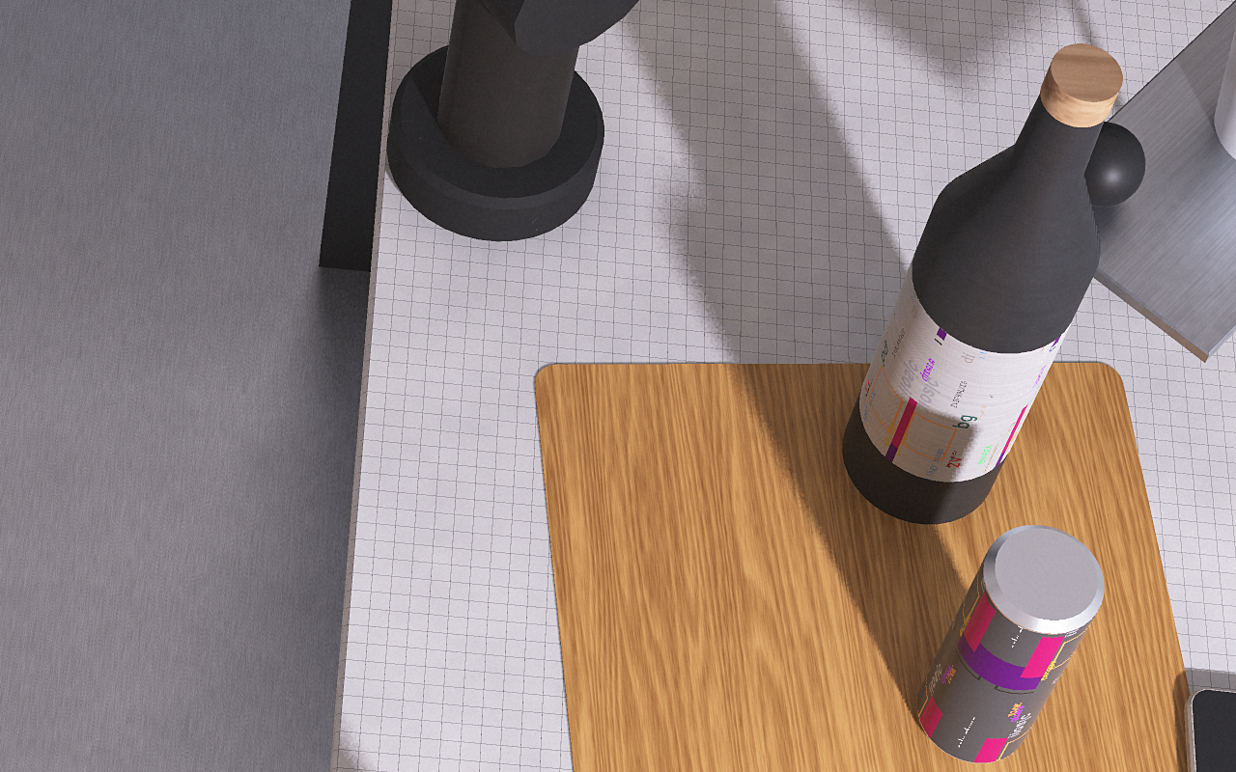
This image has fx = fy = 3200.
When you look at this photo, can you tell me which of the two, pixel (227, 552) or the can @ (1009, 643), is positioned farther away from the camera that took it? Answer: pixel (227, 552)
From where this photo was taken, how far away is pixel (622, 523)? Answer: 1.50 m
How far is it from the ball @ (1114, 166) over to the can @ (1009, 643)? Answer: 0.24 m
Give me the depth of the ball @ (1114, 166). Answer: 1.47 m
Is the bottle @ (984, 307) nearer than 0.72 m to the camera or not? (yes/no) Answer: no
